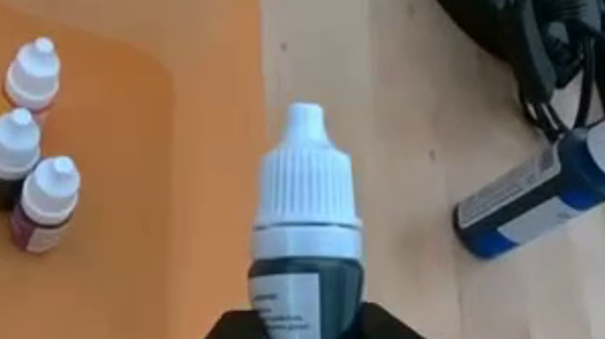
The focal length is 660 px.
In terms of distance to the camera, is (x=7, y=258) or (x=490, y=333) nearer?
(x=7, y=258)

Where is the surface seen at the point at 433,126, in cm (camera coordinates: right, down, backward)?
(7.3, -2.4, -38.7)

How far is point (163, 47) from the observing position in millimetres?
301

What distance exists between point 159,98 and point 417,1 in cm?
22.0

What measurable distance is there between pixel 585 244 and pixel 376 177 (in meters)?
0.152

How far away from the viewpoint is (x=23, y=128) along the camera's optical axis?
0.644 feet

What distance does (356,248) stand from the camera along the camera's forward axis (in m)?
0.101

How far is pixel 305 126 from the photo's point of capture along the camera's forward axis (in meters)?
0.108

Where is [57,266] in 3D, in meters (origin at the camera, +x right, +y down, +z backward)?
(-0.088, 0.035, -0.227)

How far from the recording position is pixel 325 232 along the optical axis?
0.320 feet

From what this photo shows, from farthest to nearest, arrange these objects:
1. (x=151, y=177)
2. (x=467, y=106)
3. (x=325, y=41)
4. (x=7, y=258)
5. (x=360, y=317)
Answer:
(x=467, y=106), (x=325, y=41), (x=151, y=177), (x=7, y=258), (x=360, y=317)

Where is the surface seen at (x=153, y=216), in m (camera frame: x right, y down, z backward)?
(-0.060, 0.019, -0.259)

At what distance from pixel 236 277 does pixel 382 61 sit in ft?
0.591

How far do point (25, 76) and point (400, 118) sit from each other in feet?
0.710

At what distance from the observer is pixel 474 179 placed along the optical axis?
1.250 ft

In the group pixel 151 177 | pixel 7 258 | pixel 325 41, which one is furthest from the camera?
pixel 325 41

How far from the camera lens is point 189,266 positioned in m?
0.257

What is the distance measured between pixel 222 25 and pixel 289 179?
0.200 meters

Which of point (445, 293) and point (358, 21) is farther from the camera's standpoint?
point (358, 21)

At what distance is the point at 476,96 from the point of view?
42.5cm

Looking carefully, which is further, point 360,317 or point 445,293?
point 445,293

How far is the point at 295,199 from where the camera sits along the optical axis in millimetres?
99

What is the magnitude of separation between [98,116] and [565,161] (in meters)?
0.201
